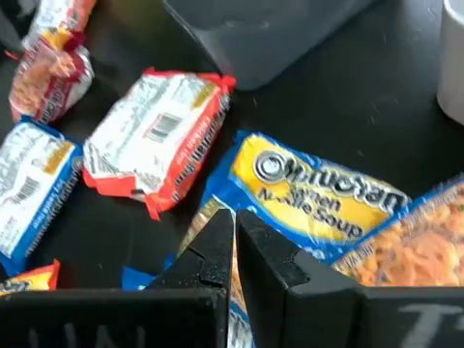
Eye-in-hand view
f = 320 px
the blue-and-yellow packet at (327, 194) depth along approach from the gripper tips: 7.7 centimetres
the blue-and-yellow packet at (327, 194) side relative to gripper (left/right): right
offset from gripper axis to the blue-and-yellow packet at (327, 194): right 6.0 centimetres; down 2.4 centimetres
